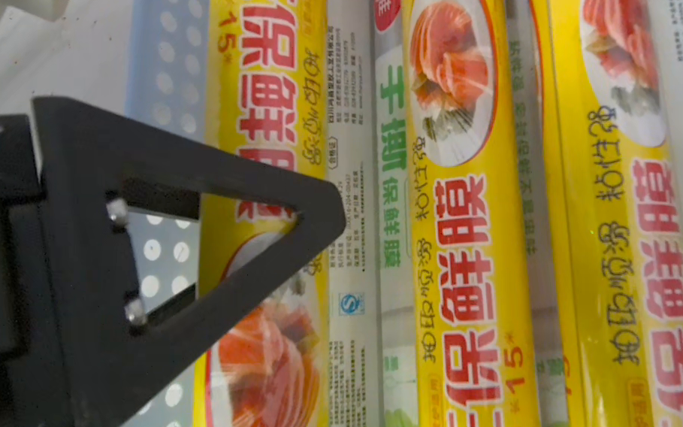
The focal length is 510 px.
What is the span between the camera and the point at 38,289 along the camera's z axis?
4.67 inches

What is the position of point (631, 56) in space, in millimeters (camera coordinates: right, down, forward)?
(91, -46, 144)

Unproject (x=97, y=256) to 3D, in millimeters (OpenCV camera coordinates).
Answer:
(-53, 8, 124)

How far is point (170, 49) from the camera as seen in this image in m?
0.260

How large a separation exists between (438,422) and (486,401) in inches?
0.67

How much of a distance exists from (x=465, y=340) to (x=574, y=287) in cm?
3.7

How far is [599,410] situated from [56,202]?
0.146m

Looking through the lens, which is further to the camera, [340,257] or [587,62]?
[340,257]

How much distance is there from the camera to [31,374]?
116 millimetres

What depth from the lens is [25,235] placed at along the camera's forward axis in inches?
4.69

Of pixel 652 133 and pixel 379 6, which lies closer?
pixel 652 133

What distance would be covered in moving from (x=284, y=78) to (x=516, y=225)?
0.299 ft

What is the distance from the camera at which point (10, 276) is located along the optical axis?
117 millimetres

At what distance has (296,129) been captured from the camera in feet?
0.572

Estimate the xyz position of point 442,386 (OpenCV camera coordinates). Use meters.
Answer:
(0.033, 0.051, 0.160)

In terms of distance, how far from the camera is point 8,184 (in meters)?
0.126

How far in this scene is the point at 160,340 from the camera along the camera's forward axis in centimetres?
13.2

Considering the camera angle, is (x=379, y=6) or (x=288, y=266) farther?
(x=379, y=6)

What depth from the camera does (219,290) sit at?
0.147 metres

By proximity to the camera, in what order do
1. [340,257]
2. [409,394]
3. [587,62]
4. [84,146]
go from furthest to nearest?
1. [340,257]
2. [409,394]
3. [587,62]
4. [84,146]

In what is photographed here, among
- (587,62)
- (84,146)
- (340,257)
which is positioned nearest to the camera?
(84,146)

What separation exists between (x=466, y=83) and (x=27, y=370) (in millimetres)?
137

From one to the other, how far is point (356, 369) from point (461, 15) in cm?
13.8
